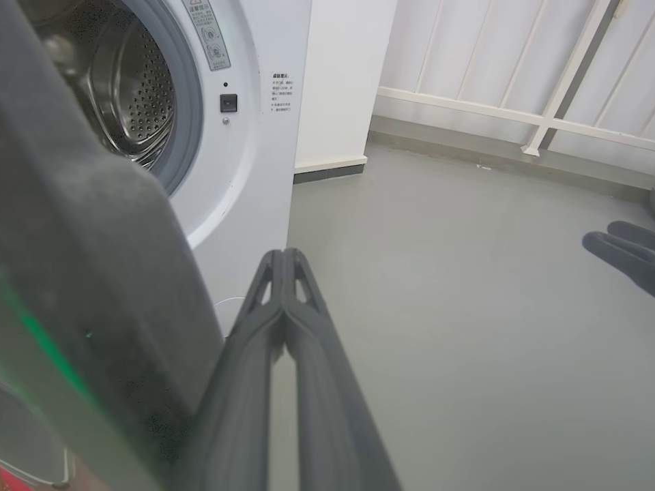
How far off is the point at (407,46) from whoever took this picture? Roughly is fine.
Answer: Approximately 5 ft.
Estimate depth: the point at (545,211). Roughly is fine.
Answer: Around 4 ft.
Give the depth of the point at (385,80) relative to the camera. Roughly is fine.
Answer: The point at (385,80) sits about 6 ft away.
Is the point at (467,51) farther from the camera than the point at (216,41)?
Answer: yep
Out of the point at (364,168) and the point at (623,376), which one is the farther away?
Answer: It's the point at (364,168).
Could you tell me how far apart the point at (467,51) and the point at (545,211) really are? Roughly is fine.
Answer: I'd say 3 ft.
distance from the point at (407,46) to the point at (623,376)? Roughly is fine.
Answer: Roughly 5 ft in a straight line.
